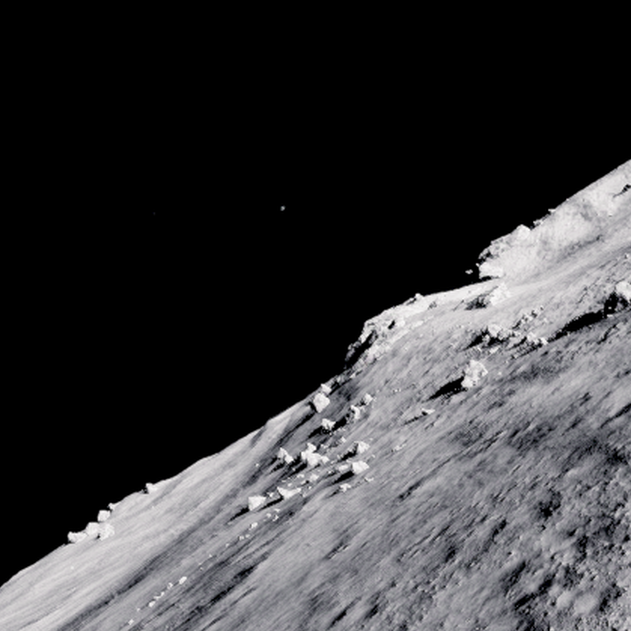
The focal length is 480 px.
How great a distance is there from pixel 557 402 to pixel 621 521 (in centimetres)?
1104

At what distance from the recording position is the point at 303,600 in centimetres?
1244

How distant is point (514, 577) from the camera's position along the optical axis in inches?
325

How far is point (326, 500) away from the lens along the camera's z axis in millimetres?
25192

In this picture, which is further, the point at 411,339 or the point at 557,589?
the point at 411,339

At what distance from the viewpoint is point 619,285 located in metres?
32.5

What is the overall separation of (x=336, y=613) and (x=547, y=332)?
3378 cm

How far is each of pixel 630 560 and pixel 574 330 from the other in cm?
2936

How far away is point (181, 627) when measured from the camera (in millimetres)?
16265

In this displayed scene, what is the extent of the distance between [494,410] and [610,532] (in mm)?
16287

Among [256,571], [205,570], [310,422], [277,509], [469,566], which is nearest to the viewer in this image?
[469,566]

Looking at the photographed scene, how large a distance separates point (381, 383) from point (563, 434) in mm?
50726

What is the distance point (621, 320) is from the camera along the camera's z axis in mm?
28237

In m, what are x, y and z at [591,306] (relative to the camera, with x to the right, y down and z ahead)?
(20.29, -0.19, 38.84)

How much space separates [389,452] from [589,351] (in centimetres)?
1166

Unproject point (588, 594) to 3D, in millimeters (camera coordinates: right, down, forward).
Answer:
(3861, 4033, 6860)

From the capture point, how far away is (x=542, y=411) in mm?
18614

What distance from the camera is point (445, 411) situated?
3209cm

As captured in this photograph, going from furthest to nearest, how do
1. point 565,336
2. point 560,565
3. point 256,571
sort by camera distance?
1. point 565,336
2. point 256,571
3. point 560,565

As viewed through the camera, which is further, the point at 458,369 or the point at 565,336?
the point at 458,369

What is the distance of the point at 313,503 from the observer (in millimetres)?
26270

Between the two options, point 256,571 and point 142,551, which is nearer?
point 256,571

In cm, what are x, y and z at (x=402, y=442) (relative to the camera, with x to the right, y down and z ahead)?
(531, 812, 2995)
